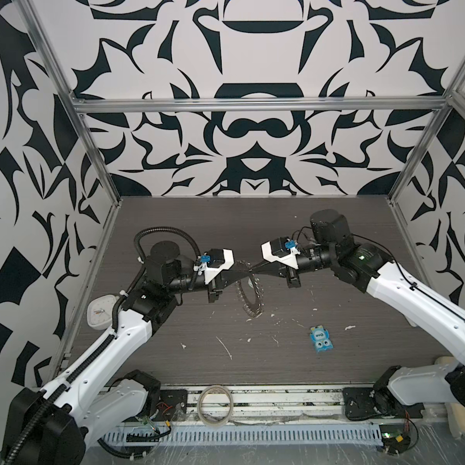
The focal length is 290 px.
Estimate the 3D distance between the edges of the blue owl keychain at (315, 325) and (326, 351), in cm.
7.5
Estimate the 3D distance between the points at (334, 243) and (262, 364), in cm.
45.2
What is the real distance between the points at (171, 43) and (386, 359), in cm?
108.1
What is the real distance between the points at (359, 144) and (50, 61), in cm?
102.3
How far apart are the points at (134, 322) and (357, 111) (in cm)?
93.3
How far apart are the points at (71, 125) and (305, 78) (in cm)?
77.4
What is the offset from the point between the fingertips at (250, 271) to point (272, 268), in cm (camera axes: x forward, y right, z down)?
-4.1, 4.5, -1.2
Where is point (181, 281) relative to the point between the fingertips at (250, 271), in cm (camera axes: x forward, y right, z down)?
-4.4, -14.8, 1.5
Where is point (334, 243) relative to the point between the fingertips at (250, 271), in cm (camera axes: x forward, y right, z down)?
-9.0, 16.1, -6.6
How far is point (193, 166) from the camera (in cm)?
114.4
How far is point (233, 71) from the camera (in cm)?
88.5
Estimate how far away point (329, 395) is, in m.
0.777
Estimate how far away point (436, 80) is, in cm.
91.2
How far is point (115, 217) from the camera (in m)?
1.200
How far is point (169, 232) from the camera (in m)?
0.516
